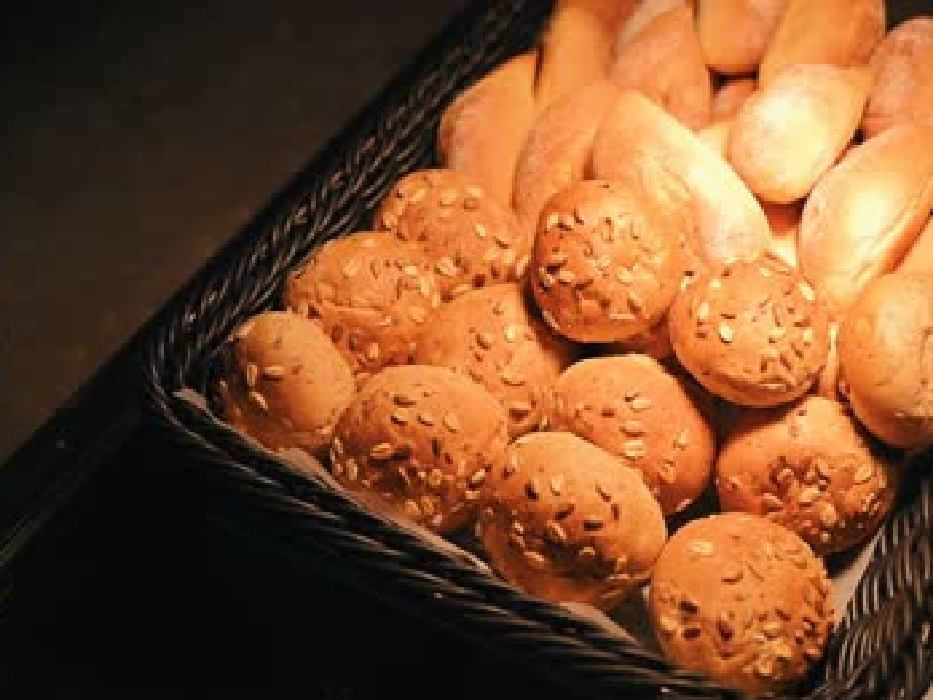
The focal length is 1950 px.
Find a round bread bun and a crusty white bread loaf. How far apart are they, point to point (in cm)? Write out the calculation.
Round bread bun: pixel (569, 521), depth ~ 82.1 cm
Crusty white bread loaf: pixel (869, 210), depth ~ 90.8 cm
Offset across the image ~ 19.7 cm
Depth offset = 90.8 - 82.1 = 8.7 cm
Total distance = sqrt(offset across the image**2 + depth offset**2) = sqrt(19.7**2 + 8.7**2) = 21.5 cm
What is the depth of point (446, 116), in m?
1.014
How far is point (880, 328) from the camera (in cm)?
85.7
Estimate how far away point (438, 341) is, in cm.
90.0
